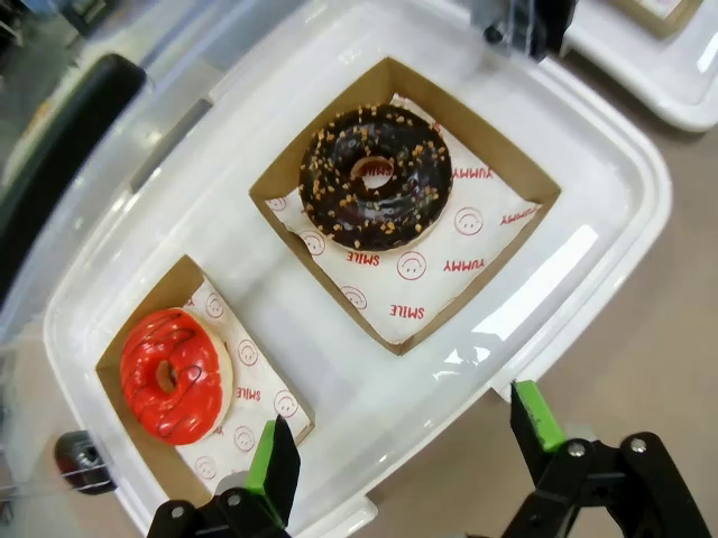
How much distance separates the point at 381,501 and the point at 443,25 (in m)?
0.340

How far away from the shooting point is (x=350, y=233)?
22.8 centimetres

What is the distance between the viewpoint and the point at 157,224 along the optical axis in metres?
0.270

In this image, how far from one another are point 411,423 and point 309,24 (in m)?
0.307

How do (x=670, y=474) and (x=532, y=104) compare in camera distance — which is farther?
(x=532, y=104)

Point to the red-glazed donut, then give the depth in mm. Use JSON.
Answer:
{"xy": [172, 376], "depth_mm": 255}

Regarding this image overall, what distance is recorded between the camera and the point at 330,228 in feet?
0.755

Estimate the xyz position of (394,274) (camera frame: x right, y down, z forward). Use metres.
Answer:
(0.026, -0.002, 0.242)

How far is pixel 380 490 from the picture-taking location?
233 millimetres

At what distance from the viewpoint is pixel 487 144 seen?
0.237 m

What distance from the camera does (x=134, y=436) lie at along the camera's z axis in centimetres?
23.7

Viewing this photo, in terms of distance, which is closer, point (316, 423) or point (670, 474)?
point (670, 474)

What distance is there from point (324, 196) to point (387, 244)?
0.148 ft

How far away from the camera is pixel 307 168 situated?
9.22 inches

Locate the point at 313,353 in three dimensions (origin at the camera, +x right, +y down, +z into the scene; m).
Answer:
(-0.022, 0.045, 0.238)

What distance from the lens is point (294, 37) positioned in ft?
0.941

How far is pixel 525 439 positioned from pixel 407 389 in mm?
126
